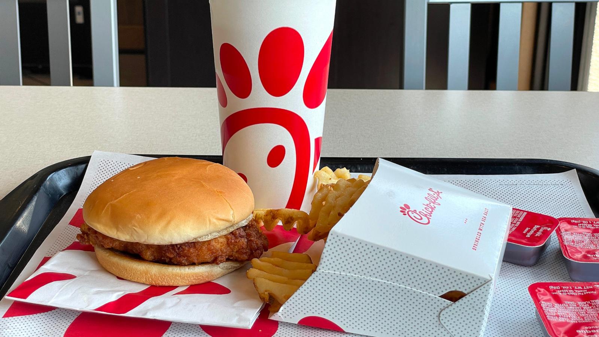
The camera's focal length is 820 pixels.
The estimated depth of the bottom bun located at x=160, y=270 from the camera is 50.2 centimeters.
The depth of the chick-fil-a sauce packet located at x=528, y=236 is 55.9 centimeters.
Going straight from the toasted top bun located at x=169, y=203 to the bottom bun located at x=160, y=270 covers 4.1 centimeters.
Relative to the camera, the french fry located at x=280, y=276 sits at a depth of 48.7 centimeters.
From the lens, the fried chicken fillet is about 50.4 centimeters away.
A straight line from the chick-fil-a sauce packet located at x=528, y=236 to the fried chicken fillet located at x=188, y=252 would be 23.0 centimeters long.
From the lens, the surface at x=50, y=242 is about 57.2 centimeters away.
